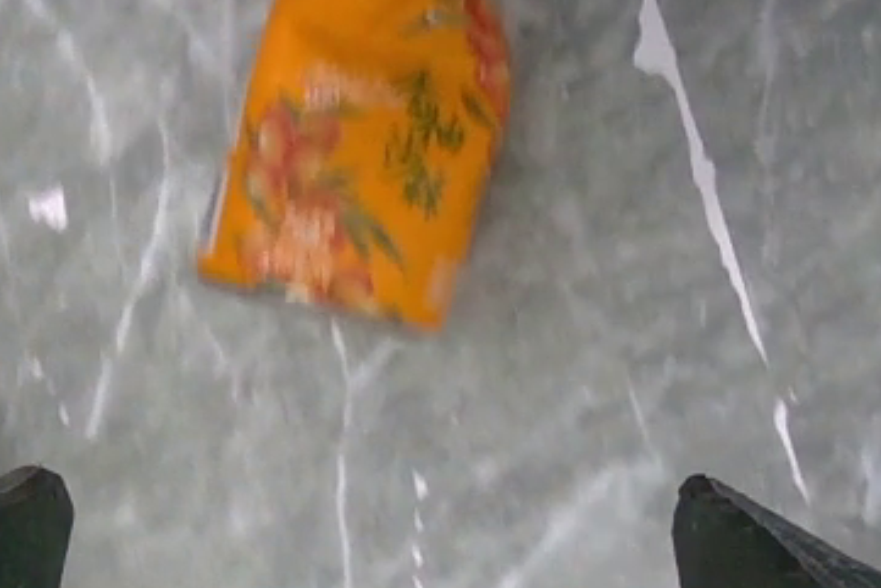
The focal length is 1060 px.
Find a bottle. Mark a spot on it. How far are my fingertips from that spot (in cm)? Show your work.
Where the fingertips would meet: at (366, 491), depth ~ 14.9 cm
Bottle: at (379, 91), depth ~ 23.7 cm
Forward = object depth - fingertip depth = 23.7 - 14.9 = 8.8 cm
Right of the fingertips ~ -0.1 cm
Down from the fingertips ~ -8.0 cm
Straight-line distance = sqrt(forward**2 + right**2 + down**2) = sqrt(8.8**2 + (-0.1)**2 + (-8.0)**2) = 11.9 cm
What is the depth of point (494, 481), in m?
0.300
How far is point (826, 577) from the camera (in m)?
0.102
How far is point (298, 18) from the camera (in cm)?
23.5
